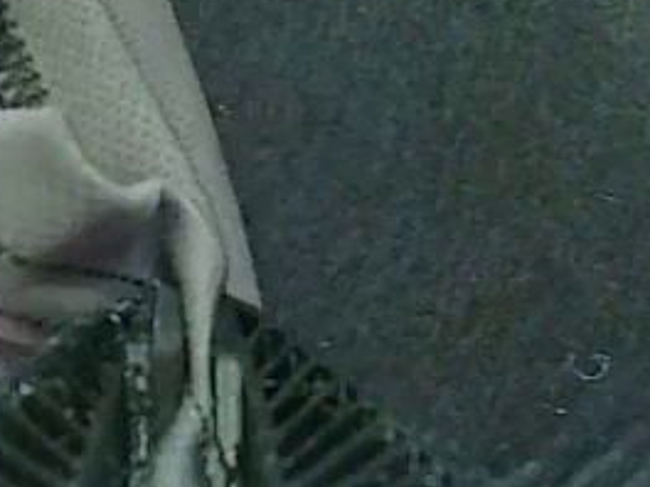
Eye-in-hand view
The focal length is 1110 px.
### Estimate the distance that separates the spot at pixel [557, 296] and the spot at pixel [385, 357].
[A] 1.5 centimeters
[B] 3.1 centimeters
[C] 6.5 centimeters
B

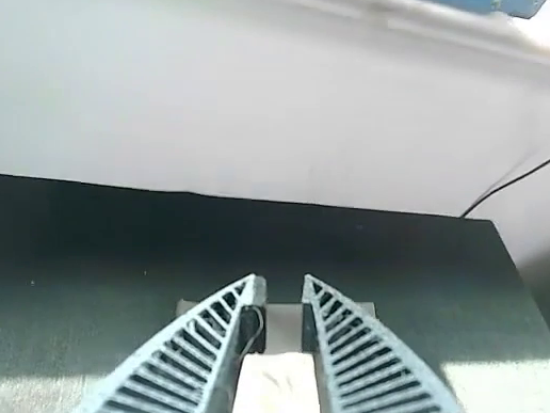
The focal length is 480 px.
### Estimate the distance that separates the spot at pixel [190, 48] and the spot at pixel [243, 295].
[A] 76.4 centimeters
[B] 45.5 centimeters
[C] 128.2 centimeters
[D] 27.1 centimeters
D

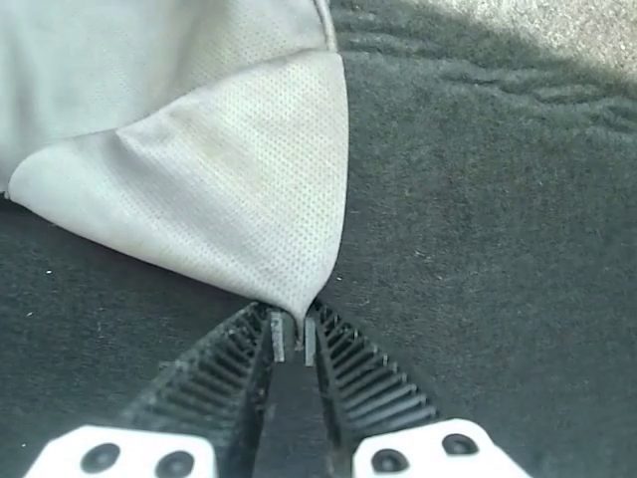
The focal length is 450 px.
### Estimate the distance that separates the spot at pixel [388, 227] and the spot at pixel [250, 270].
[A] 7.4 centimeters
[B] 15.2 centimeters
A

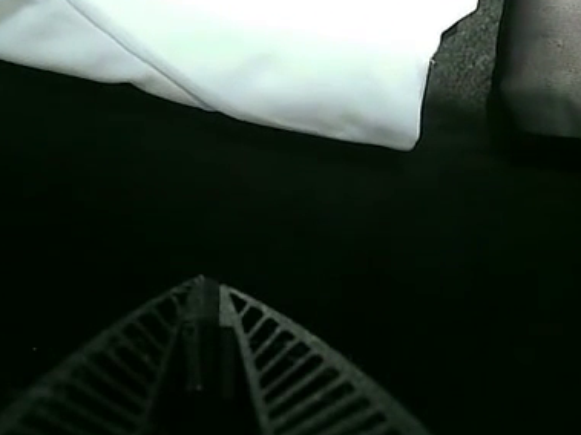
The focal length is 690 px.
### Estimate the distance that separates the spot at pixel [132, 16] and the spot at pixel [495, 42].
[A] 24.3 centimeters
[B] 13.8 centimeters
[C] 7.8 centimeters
B

